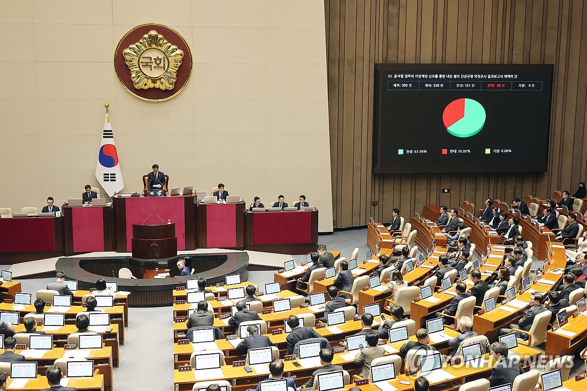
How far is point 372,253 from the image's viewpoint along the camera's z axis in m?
14.4

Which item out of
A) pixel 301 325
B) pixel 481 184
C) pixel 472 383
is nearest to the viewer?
pixel 472 383

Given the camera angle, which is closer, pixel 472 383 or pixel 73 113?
pixel 472 383

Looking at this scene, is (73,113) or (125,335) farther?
(73,113)

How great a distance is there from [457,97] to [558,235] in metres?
5.04

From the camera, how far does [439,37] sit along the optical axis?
1688cm

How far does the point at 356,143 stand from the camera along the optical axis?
16.9 m

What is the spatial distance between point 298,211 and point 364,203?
388 cm

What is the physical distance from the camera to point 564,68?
17562 millimetres

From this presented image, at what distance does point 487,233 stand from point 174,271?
24.3 ft

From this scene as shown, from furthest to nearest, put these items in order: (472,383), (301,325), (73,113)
(73,113)
(301,325)
(472,383)

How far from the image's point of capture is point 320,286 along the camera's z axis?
10203mm

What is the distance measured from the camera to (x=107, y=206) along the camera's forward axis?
13164 mm

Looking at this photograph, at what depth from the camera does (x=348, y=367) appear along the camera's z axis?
262 inches

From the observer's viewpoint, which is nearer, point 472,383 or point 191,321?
point 472,383

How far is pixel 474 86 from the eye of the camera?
54.3 ft

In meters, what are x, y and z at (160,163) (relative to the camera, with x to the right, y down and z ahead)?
(-3.58, -0.85, 15.40)

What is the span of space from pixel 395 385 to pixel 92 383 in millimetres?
3200

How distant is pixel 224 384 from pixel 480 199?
13.9m

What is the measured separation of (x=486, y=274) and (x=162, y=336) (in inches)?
226

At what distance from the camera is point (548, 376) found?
562cm

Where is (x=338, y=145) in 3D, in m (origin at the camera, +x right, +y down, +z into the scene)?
(1.34, -1.49, 16.92)

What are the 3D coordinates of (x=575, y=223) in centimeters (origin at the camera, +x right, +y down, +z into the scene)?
(652, 65, 1323)
